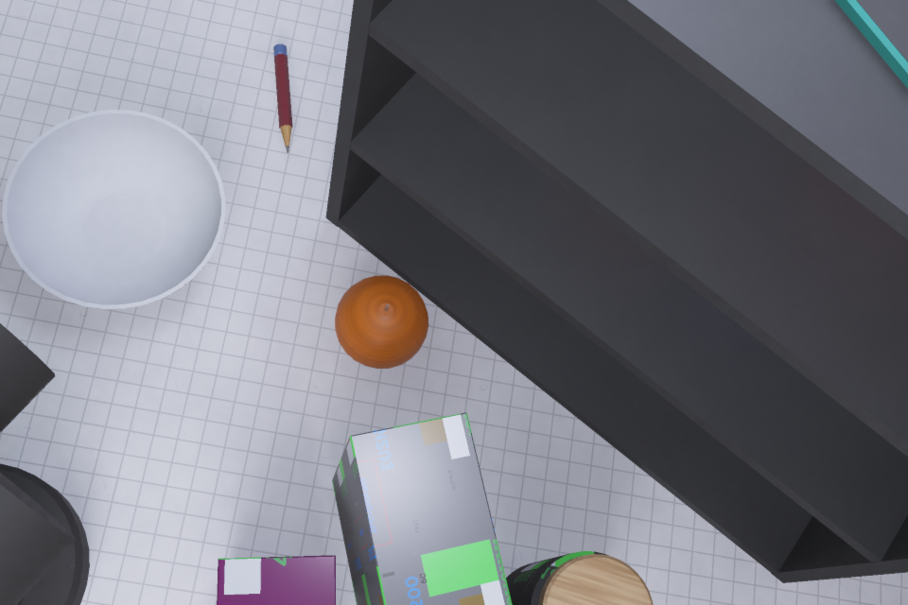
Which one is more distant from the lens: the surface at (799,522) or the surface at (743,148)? The surface at (799,522)
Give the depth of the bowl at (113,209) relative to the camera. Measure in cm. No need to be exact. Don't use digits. Seventy-nine centimetres
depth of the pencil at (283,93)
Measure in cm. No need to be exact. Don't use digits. Eighty-three centimetres
